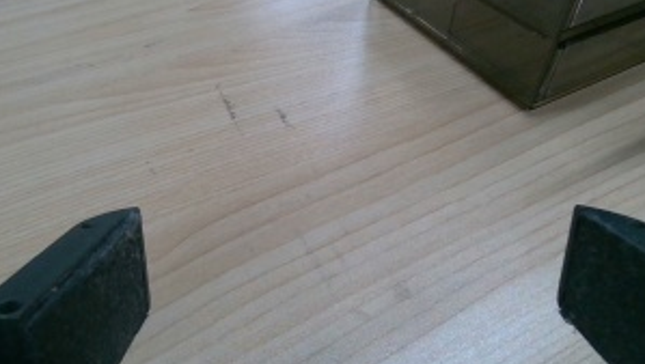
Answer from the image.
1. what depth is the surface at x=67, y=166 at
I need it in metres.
0.197 metres from the camera.
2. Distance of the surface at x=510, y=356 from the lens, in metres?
0.142 metres from the camera.
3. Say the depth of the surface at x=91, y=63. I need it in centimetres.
That's 25.0 centimetres.
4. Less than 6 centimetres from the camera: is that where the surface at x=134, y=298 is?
nope
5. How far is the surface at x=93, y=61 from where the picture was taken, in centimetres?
The depth is 25.1 centimetres.
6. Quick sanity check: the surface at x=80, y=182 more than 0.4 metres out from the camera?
nope
